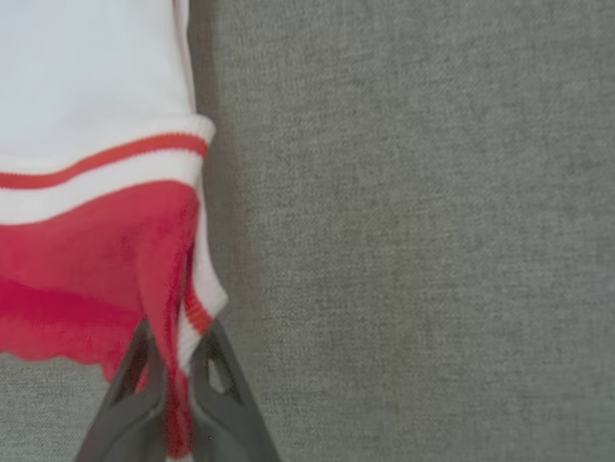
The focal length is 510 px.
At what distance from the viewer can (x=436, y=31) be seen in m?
0.138

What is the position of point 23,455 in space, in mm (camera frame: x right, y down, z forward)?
(-91, 73, 142)

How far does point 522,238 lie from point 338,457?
2.83 inches

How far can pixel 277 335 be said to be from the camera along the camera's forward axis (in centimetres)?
13.4

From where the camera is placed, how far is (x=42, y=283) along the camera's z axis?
12.5 centimetres

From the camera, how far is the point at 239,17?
0.142m

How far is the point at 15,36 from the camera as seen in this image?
0.132 meters

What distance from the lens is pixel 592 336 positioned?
0.428 feet

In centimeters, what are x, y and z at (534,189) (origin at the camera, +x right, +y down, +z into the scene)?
(5.2, -0.9, 13.2)

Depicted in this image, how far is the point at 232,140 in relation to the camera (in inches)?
5.41

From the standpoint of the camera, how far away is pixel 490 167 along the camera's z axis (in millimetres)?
133

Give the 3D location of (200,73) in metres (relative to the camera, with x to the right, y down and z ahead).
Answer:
(-0.030, -0.044, 0.140)

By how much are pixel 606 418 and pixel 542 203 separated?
0.053 meters

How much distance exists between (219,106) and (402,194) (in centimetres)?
5.3

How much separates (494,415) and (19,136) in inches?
5.62

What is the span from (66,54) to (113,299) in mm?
68

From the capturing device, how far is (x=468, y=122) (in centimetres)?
13.5

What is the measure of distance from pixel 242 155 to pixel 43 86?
2.27 inches
